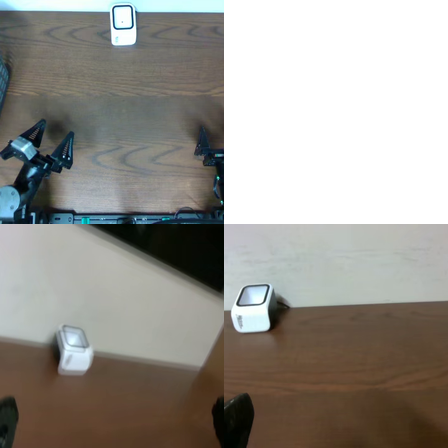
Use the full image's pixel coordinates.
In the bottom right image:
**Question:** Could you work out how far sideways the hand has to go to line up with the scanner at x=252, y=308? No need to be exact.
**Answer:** left by 9 inches

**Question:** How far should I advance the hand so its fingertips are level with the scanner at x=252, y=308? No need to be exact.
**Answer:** approx. 15 inches

